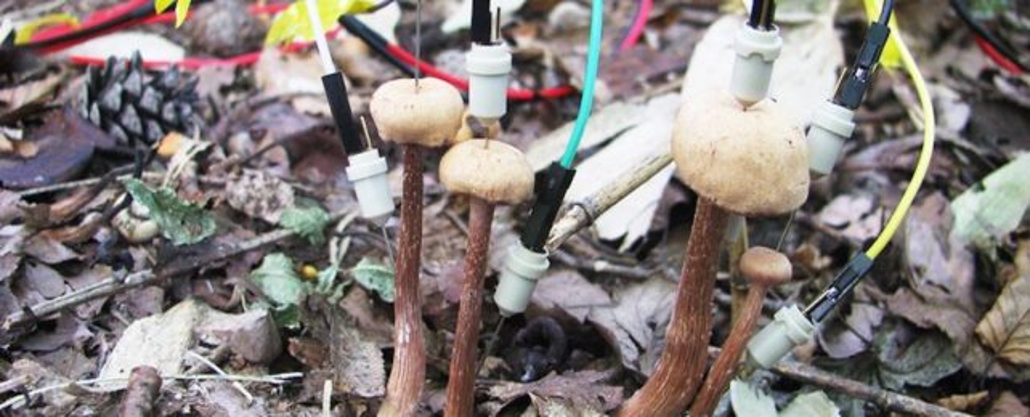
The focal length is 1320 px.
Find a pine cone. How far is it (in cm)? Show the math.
Location: (140, 101)
Endpoints: (82, 92), (198, 111)
Apparent size = sqrt((198 - 82)^2 + (111 - 92)^2) = 118 px
Physical size: about 2.9 cm
Distance from the camera = focal length * physical size / apparent size = 1320 * 2.9 / 118 = 32.4 cm
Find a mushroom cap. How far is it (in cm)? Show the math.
Location: (742, 156)
Endpoints: (676, 122), (807, 190)
Apparent size = sqrt((807 - 676)^2 + (190 - 122)^2) = 148 px
Physical size: about 2.3 cm
Distance from the camera = focal length * physical size / apparent size = 1320 * 2.3 / 148 = 20.5 cm
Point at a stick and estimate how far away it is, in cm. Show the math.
Location: (604, 201)
Endpoints: (547, 241), (669, 154)
Apparent size = sqrt((669 - 547)^2 + (241 - 154)^2) = 150 px
Physical size: about 2.9 cm
Distance from the camera = focal length * physical size / apparent size = 1320 * 2.9 / 150 = 25.5 cm
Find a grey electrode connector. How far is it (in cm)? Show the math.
Location: (754, 63)
Endpoints: (745, 106), (761, 31)
Apparent size = sqrt((761 - 745)^2 + (106 - 31)^2) = 77 px
Physical size: about 1.2 cm
Distance from the camera = focal length * physical size / apparent size = 1320 * 1.2 / 77 = 20.6 cm
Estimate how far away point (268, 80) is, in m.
0.371
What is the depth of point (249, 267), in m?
0.283
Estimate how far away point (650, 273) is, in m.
0.299
